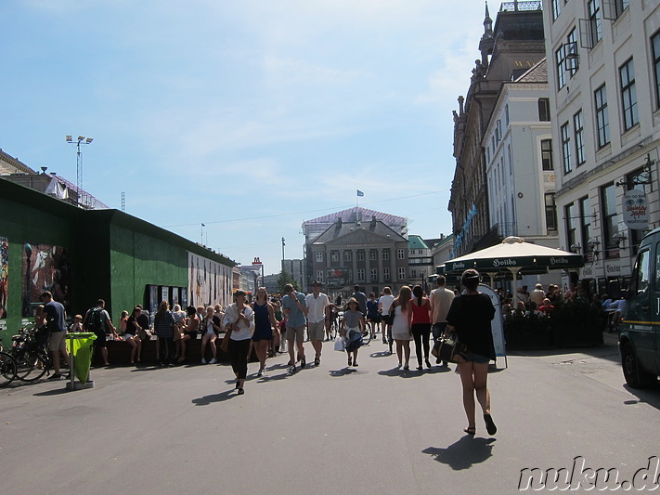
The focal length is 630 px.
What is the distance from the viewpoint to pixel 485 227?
50.4 meters

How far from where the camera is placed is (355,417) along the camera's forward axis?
7.69 metres

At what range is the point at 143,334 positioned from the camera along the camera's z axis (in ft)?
51.2

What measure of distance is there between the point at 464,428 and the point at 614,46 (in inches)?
724

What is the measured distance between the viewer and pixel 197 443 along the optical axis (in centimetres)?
655

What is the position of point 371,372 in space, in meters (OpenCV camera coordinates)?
(0.81, 2.42, 12.19)

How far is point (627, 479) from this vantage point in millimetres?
5083

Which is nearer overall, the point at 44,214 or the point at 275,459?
the point at 275,459

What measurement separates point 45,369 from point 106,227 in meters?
6.88

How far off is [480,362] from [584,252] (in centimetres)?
2019

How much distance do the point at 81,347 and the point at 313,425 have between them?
5705mm

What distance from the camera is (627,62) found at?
66.9ft

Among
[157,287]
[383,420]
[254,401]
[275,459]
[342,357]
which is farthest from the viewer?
[157,287]

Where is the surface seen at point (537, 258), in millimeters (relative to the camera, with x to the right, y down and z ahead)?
(5365, 290, 16449)

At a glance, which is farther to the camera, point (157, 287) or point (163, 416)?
point (157, 287)

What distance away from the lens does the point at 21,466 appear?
582 centimetres

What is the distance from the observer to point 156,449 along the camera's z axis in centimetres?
633

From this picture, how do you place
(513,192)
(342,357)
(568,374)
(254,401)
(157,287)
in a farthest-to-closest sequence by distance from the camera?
(513,192), (157,287), (342,357), (568,374), (254,401)

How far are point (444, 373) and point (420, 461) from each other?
606 cm

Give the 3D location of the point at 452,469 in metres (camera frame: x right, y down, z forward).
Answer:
(1.05, 1.89, 5.40)

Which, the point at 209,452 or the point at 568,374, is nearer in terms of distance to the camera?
the point at 209,452

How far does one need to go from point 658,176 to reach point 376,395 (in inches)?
521

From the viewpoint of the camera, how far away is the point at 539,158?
35.8 metres
